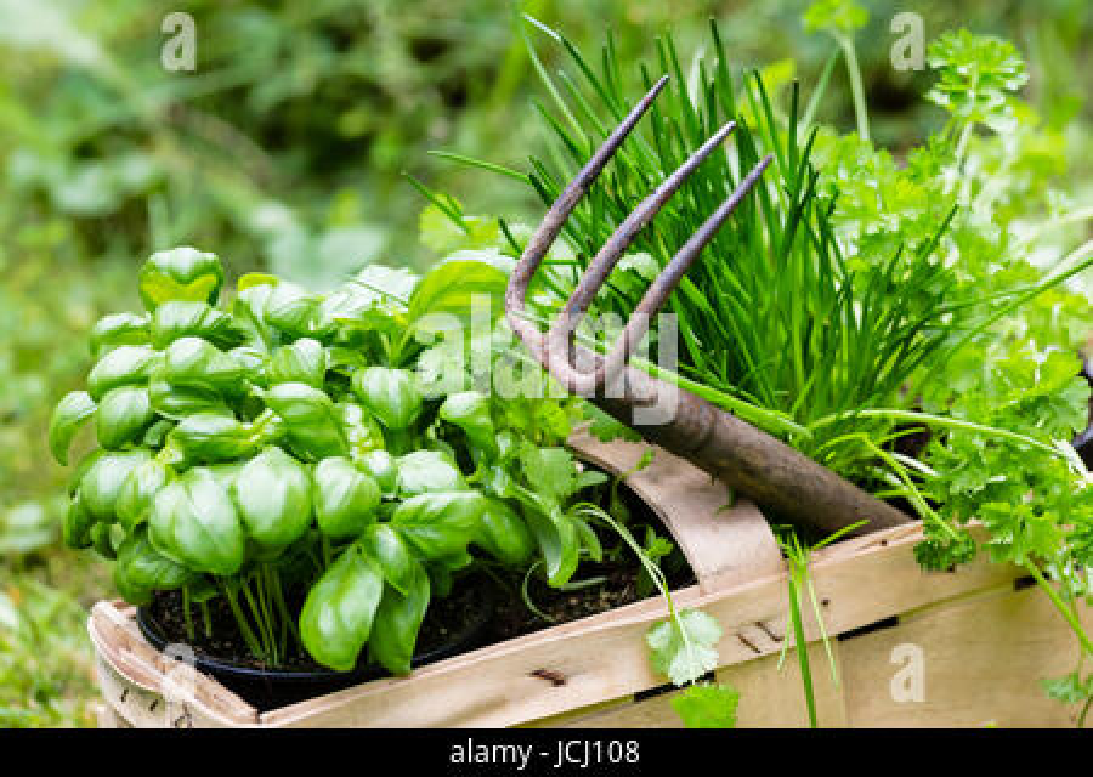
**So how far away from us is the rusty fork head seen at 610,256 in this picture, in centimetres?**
Around 69.4cm.

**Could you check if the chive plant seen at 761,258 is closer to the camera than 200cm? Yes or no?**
Yes

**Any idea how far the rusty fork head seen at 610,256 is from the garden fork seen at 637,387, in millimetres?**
roughly 50mm

